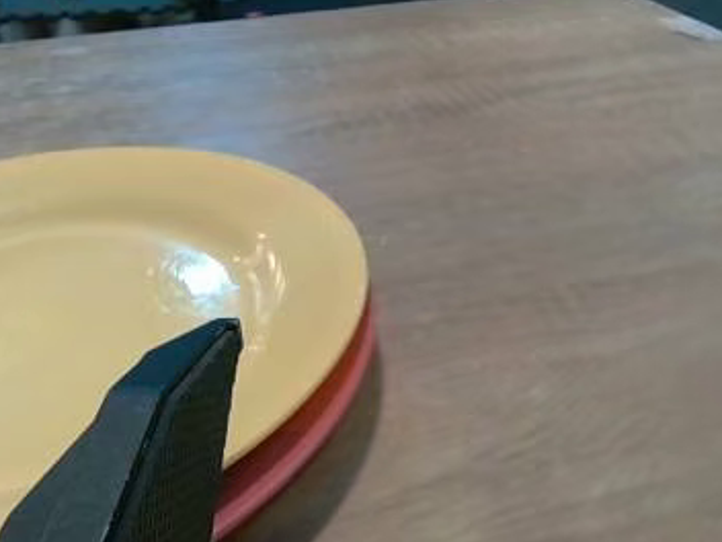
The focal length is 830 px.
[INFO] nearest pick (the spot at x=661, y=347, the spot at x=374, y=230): spot at x=661, y=347
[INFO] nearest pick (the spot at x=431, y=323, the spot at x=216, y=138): spot at x=431, y=323
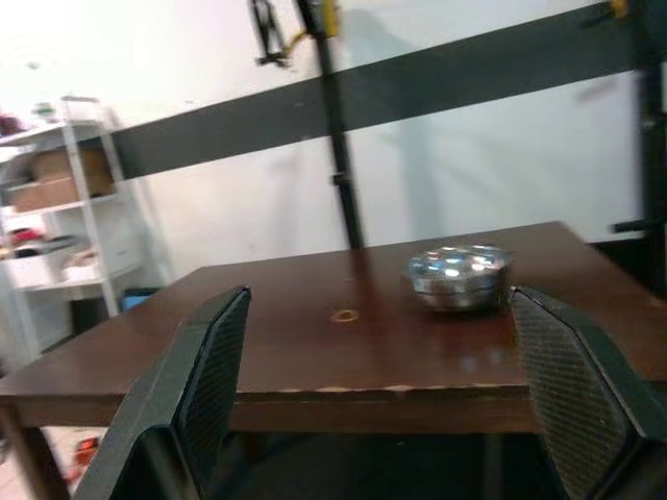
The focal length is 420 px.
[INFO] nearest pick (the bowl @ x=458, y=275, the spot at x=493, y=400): spot at x=493, y=400
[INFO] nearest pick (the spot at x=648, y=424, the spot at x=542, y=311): spot at x=648, y=424
